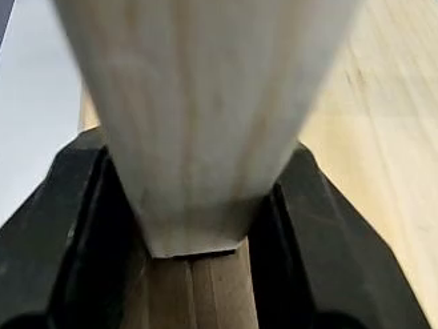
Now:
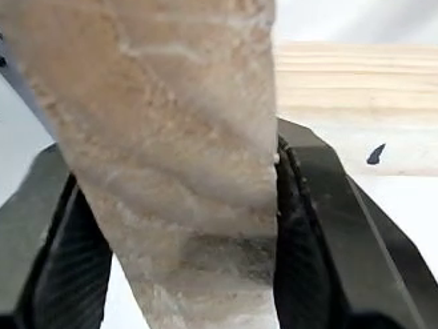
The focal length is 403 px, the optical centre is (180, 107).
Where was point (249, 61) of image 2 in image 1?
moved
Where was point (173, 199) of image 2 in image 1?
moved
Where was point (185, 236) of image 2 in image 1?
moved
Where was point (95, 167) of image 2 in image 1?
moved
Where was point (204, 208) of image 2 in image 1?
moved
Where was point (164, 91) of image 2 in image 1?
moved
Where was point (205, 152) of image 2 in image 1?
moved
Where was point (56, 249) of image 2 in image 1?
on the gripper
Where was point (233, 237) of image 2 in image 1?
moved
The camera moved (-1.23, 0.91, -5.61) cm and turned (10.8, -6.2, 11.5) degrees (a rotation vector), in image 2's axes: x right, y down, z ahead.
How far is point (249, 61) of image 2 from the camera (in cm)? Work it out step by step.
Match in image 1: it moved, so can't triangulate
Depth by eye ≈ 5.4 cm
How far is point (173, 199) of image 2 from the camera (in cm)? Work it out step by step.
Match in image 1: it moved, so can't triangulate
Depth by eye ≈ 6.3 cm
